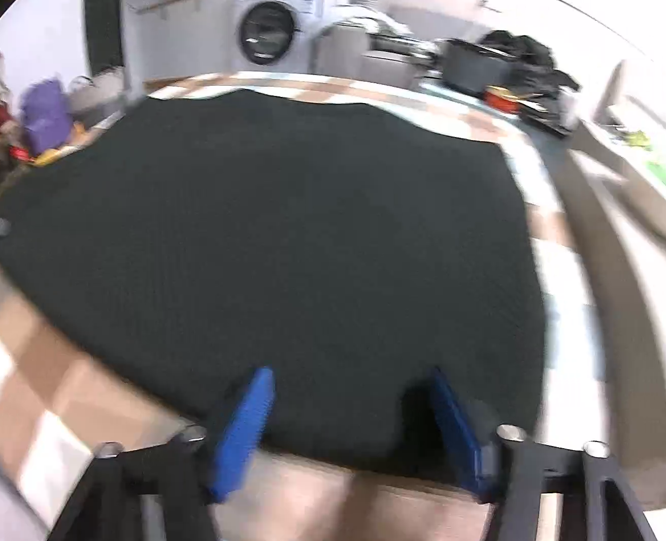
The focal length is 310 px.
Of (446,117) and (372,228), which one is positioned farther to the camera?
(446,117)

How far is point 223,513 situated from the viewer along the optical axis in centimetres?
9.0

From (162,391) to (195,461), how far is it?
2.84 inches

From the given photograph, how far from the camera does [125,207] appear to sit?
20.6cm

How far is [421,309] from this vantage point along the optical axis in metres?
0.155

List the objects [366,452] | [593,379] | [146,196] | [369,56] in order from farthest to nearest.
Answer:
[369,56], [146,196], [593,379], [366,452]

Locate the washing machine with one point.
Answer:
(268, 31)

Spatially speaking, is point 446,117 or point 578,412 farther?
point 446,117

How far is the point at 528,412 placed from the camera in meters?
0.121

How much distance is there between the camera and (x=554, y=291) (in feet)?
0.628

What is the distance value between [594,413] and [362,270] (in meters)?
0.175

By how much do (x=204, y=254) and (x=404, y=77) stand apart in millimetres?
1888

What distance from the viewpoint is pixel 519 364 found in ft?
0.446

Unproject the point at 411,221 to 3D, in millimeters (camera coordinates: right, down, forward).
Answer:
(52, -34, 203)

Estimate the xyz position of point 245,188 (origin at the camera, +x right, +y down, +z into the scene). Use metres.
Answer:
(-0.065, -0.062, 0.220)

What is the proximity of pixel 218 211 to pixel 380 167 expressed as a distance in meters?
0.135

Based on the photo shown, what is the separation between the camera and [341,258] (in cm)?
17.7

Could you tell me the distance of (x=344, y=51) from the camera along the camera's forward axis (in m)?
1.562
